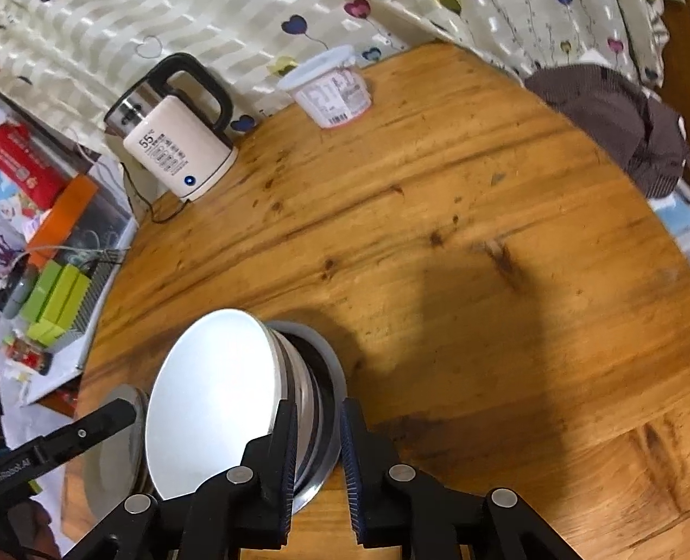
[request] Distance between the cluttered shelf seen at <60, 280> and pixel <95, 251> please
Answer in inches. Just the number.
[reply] 5.4
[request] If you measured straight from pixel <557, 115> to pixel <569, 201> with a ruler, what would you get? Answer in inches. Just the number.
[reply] 4.9
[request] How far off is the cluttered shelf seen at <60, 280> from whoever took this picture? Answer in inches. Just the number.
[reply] 21.6
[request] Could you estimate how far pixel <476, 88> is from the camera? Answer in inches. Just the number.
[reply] 13.2
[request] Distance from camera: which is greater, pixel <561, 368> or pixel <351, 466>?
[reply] pixel <561, 368>
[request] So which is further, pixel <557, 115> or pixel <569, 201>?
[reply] pixel <557, 115>
